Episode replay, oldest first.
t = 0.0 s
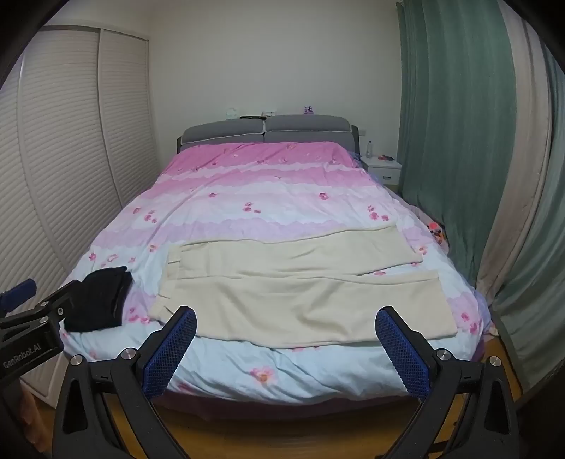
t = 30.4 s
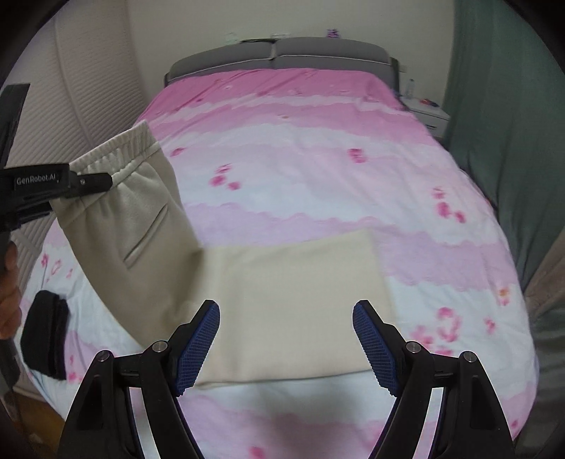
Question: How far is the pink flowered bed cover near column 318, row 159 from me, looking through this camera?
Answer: approximately 1.8 feet

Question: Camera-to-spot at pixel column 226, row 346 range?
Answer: approximately 1.0 feet

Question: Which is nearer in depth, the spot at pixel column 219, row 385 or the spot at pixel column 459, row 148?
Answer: the spot at pixel column 219, row 385

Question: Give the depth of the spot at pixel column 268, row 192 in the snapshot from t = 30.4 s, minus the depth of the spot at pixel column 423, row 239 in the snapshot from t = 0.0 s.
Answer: -0.9 feet

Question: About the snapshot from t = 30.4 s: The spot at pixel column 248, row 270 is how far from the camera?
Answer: approximately 1.3 feet

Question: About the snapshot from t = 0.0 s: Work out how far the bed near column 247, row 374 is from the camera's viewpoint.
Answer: approximately 1.4 feet

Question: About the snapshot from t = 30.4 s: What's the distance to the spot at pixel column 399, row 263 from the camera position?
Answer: approximately 1.2 feet

